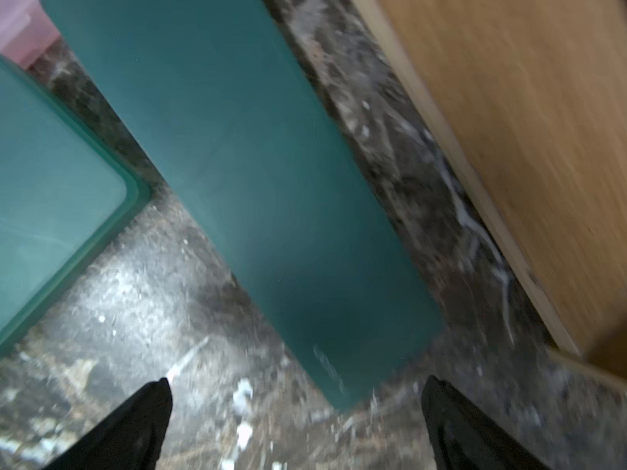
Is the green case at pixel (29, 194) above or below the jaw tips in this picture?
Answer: above
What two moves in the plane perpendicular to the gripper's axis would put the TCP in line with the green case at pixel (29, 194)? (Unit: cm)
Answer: 10.2 left / 5.7 up
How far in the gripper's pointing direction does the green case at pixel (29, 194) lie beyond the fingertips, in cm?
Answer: 3.4
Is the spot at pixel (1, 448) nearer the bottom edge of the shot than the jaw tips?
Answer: yes
